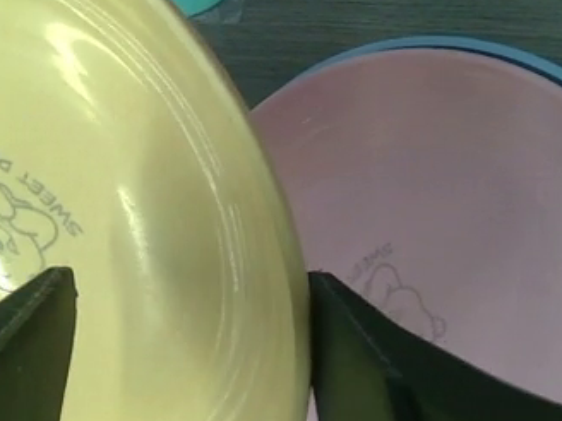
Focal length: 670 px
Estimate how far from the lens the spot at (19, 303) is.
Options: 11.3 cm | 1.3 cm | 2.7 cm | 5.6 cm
11.3 cm
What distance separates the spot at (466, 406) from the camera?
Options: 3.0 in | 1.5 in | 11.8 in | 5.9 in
3.0 in
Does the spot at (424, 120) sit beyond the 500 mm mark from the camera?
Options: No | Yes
No
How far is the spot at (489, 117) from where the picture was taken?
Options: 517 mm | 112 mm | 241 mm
241 mm
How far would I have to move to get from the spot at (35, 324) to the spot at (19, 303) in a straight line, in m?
0.007 m.
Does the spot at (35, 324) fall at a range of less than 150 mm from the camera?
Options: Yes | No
Yes
